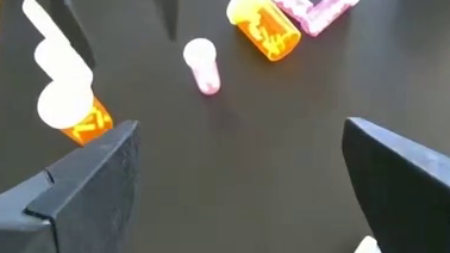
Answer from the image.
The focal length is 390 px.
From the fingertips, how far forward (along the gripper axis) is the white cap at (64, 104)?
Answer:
19.5 centimeters
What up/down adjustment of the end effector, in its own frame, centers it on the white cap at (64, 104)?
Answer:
Down: 7.8 centimeters
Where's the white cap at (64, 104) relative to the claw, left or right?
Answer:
Left
